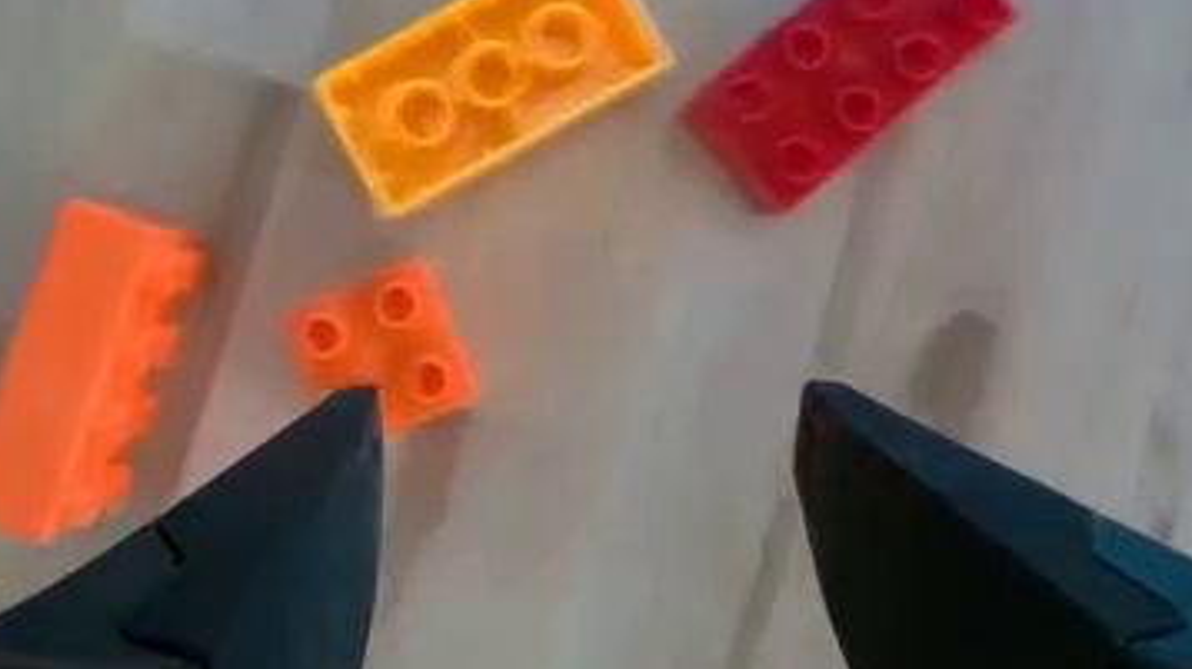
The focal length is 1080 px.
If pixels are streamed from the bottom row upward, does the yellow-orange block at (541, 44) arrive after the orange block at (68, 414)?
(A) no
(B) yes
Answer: B
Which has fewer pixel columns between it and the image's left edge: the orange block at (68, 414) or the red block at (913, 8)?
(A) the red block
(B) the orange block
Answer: B
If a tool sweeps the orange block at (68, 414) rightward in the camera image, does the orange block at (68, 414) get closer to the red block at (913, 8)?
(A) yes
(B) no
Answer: A
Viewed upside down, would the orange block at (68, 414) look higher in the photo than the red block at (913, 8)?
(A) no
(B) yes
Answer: B
